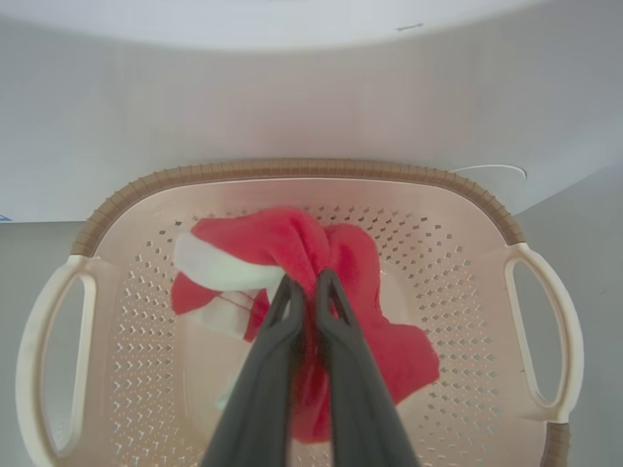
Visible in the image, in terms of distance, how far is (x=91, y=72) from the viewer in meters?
0.128

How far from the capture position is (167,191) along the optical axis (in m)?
0.205

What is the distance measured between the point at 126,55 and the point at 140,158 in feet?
0.267

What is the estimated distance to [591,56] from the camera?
0.138 m

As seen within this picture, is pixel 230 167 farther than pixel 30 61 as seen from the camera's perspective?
Yes

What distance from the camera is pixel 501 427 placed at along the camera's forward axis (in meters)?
0.184

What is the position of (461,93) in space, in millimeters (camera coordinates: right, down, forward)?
(77, -72, 159)

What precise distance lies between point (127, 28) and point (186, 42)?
0.83 inches

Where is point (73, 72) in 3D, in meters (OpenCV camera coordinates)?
(-0.101, -0.068, 0.127)

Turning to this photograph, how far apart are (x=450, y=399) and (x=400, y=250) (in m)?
0.113

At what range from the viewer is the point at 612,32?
0.125 meters

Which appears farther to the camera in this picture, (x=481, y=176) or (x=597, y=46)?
(x=481, y=176)

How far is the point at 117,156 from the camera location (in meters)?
0.189

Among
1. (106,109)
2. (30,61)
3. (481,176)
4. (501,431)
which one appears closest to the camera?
(30,61)

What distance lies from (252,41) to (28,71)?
95mm

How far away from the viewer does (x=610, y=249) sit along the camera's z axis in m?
0.413

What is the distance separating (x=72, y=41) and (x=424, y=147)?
193 mm

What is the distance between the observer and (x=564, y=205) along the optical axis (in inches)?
16.57

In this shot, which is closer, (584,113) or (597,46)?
(597,46)

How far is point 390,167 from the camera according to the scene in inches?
8.43

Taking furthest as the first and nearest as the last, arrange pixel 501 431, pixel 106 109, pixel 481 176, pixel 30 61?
1. pixel 481 176
2. pixel 501 431
3. pixel 106 109
4. pixel 30 61

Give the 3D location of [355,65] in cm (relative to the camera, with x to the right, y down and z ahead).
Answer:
(2.0, -7.5, 13.7)

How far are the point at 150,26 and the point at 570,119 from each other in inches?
9.13
